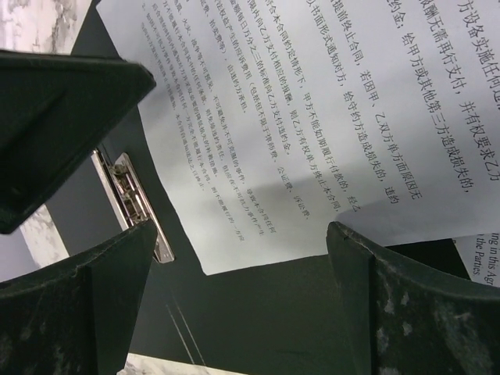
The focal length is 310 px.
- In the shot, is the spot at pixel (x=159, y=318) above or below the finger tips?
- The spot at pixel (x=159, y=318) appears below the finger tips in the shot.
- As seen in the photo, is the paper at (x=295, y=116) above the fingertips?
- Yes.
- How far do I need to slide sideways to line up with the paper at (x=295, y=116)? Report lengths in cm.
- My estimate is 2.7 cm to the right.
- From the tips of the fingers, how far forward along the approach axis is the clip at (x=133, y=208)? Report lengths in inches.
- I'd say 2.8 in.
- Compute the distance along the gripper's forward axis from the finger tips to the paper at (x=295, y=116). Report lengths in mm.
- 39 mm along the approach axis.
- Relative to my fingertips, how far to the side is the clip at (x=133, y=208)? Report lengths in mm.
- Around 93 mm to the left.
